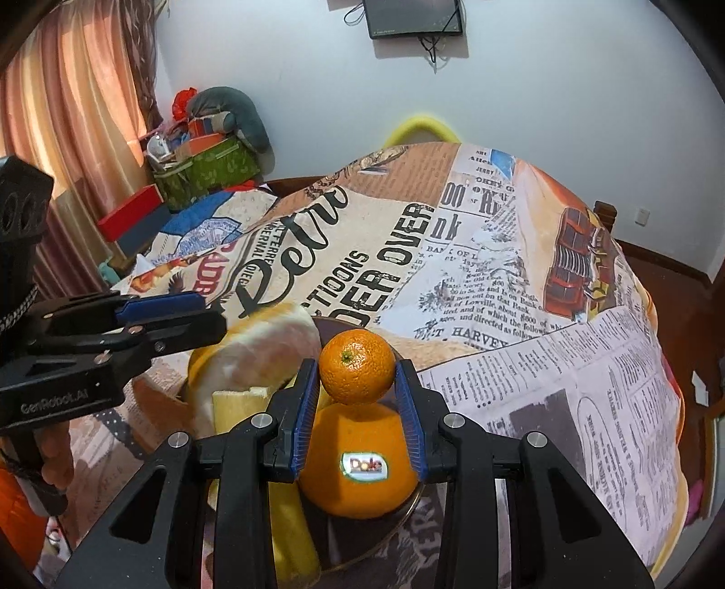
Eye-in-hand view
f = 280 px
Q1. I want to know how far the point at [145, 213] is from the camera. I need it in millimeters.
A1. approx. 819 millimeters

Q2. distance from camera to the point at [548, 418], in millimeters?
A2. approx. 148 millimeters

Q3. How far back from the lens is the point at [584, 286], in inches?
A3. approx. 9.2 inches

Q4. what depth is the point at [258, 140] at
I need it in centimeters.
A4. approx. 133.3 centimeters

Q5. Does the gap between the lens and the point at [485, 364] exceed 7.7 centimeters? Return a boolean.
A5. true

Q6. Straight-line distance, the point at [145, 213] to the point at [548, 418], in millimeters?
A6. approx. 1225 millimeters

